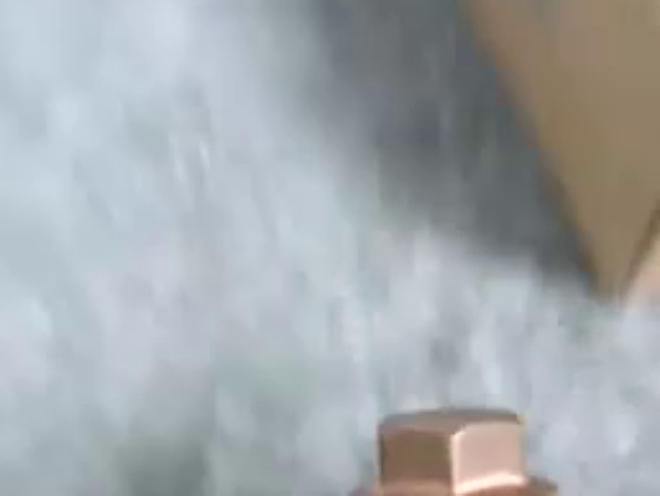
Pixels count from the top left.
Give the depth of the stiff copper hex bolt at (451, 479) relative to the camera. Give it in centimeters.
Approx. 11.6 cm.
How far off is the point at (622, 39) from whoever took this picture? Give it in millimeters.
Approx. 137 mm.
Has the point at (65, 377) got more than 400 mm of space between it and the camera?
No.
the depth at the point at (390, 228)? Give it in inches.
Approx. 6.5 in.
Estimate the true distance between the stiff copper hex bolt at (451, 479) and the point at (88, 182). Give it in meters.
Approx. 0.077 m.
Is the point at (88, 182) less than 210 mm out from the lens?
Yes.
